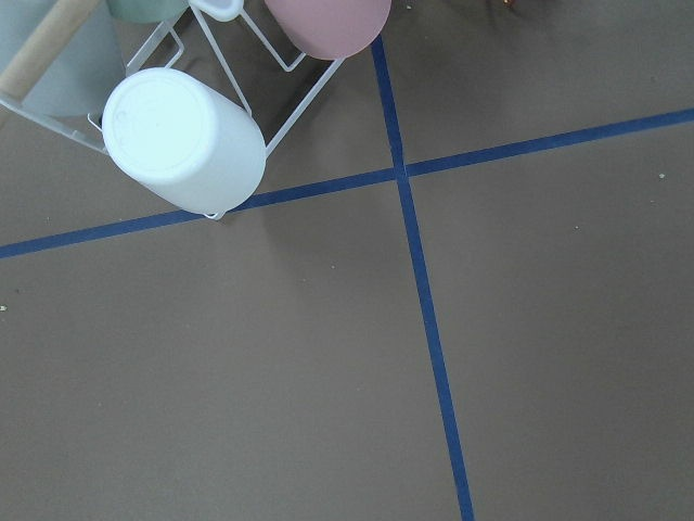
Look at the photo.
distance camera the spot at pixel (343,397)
40.6cm

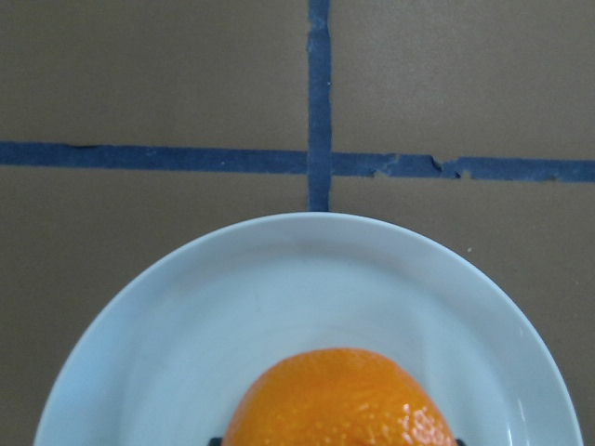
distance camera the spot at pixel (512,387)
16.2cm

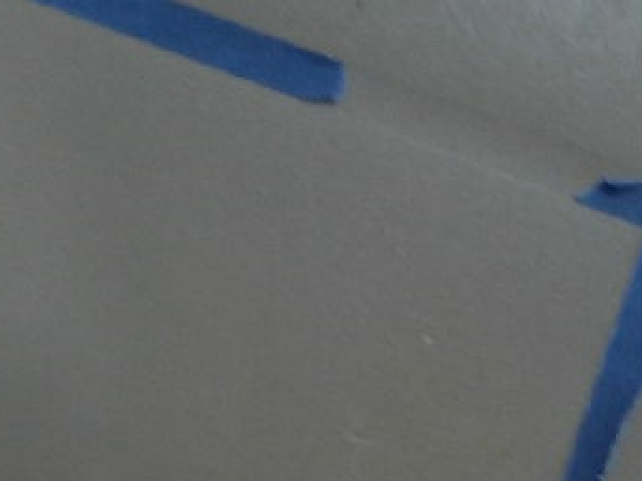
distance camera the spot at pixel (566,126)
17.7cm

